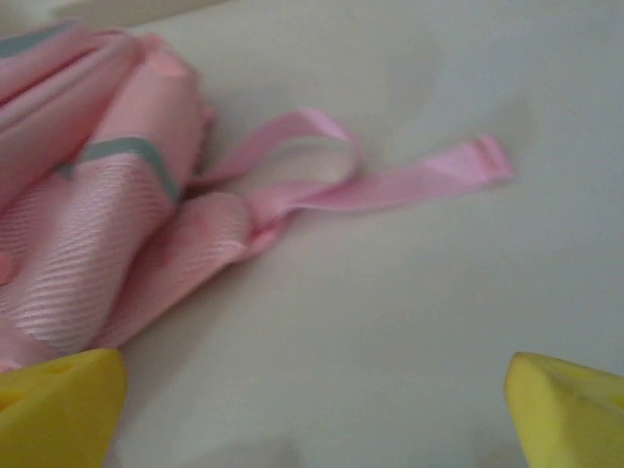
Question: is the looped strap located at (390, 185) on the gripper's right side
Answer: yes

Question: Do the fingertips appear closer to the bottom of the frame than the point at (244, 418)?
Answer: no

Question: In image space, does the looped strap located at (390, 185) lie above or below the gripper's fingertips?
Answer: above

